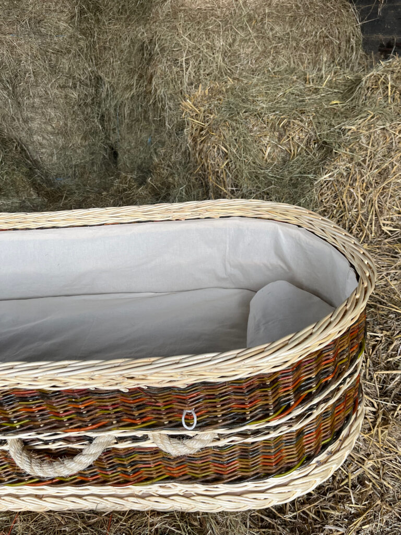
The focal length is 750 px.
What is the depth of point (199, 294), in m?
2.459
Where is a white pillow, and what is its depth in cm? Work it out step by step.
Position in the image: (282, 312)
Endpoints: (247, 326), (319, 298)
Size in the image = sqrt((319 - 247)^2 + (326 - 298)^2) = 77 px
Physical size ≈ 21.9 cm
Distance from the camera = focal length * physical size / size in the image = 750 * 21.9 / 77 = 213.3 cm
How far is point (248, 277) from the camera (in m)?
2.423
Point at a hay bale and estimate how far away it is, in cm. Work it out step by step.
Position in the image: (263, 135)
Endpoints: (191, 154), (347, 112)
Size in the image = sqrt((347 - 191)^2 + (154 - 112)^2) = 162 px
Physical size ≈ 57.7 cm
Distance from the camera = focal length * physical size / size in the image = 750 * 57.7 / 162 = 267.1 cm
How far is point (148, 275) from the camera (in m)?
2.481
